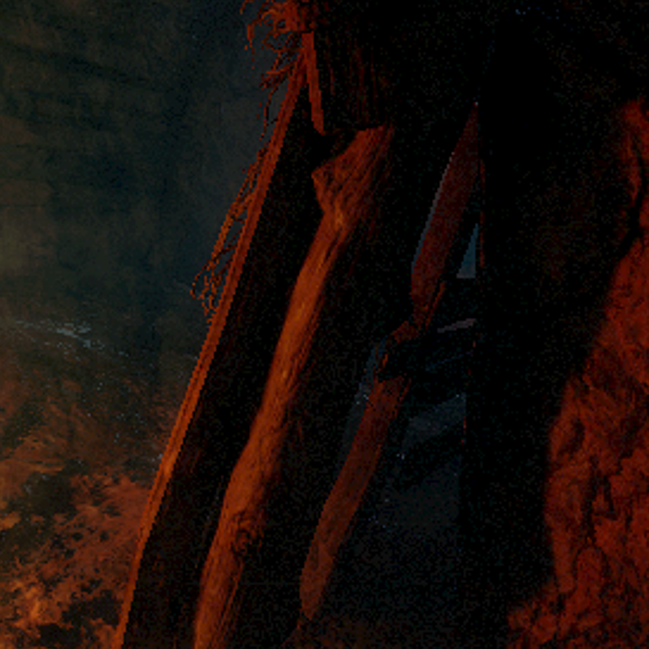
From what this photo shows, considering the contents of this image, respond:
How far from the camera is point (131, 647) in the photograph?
2679 mm

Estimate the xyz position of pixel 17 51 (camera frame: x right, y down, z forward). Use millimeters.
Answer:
(-2601, -2378, 6734)

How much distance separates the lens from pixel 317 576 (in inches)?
167

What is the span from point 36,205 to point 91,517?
3621mm

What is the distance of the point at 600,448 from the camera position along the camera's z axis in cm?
227

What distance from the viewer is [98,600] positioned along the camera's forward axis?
3976 millimetres

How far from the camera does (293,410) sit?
235cm

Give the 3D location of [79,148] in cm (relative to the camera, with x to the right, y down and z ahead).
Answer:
(-221, -164, 718)

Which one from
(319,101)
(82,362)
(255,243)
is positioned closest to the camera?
(319,101)

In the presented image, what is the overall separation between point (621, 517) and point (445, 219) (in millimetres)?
1834

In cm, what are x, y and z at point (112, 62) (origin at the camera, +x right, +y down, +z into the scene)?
(-188, -240, 701)

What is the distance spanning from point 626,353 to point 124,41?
20.5 feet

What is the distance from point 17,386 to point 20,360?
1.26 feet

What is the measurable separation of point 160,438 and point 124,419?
31 centimetres

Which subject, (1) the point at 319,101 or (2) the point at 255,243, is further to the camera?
(2) the point at 255,243

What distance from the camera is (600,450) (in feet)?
7.44

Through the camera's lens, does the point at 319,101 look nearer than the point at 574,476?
Yes

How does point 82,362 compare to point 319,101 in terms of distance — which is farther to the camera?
point 82,362

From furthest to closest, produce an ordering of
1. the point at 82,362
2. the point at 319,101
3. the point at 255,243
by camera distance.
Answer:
the point at 82,362 → the point at 255,243 → the point at 319,101

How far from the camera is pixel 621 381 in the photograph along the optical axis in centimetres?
220

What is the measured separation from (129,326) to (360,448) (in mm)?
3840

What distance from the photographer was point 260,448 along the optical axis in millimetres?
2401

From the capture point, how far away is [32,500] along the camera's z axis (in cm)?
451
